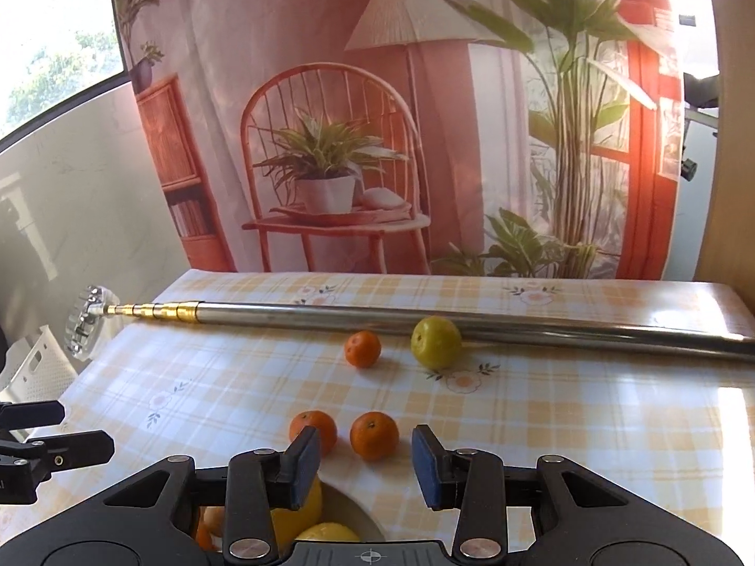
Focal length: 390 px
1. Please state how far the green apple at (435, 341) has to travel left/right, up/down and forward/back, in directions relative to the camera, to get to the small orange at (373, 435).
2.2 in to the left, 2.7 in down and 2.3 in back.
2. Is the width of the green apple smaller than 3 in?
Yep.
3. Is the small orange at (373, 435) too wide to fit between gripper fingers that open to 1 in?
Yep.
